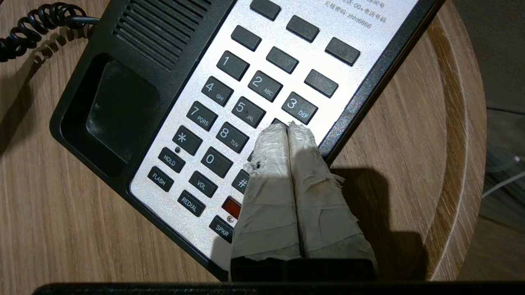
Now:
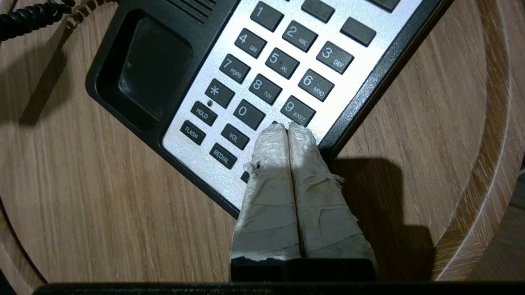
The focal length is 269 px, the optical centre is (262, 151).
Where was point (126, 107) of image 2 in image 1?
[93, 148]
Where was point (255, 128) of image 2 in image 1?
[222, 176]
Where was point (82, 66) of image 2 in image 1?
[49, 100]
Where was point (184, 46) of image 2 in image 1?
[153, 90]
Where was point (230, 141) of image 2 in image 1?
[198, 189]
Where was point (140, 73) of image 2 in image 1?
[108, 114]
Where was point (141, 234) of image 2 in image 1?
[108, 277]
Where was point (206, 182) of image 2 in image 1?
[173, 228]
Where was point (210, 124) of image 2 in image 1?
[177, 171]
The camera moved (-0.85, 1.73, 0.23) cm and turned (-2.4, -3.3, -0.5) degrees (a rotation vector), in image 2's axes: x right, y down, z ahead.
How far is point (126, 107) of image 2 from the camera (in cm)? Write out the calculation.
Same point in image 1: (93, 148)
Lens distortion: small
Corrected for the turn = (93, 148) rotated by (2.4, 3.3, 0.5) degrees = (114, 136)
Shift in y = 136 − 107 = 29 px
Pixels from centre = 136 − 151 = -15 px
Depth = (focal length × move down − pixels from centre × move ahead) / shift = (269 × 1.73 − (-15) × 0.23) / 29 = (465.37 − (-3.45)) / 29 = 468.82 / 29 = 16.2 cm
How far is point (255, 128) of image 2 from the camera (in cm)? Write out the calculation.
Same point in image 1: (222, 176)
Lens distortion: small
Corrected for the turn = (222, 176) rotated by (2.4, 3.3, 0.5) degrees = (238, 164)
Shift in y = 164 − 128 = 36 px
Pixels from centre = 164 − 151 = 13 px
Depth = (focal length × move down − pixels from centre × move ahead) / shift = (269 × 1.73 − 13 × 0.23) / 36 = (465.37 − 2.99) / 36 = 462.38 / 36 = 12.8 cm
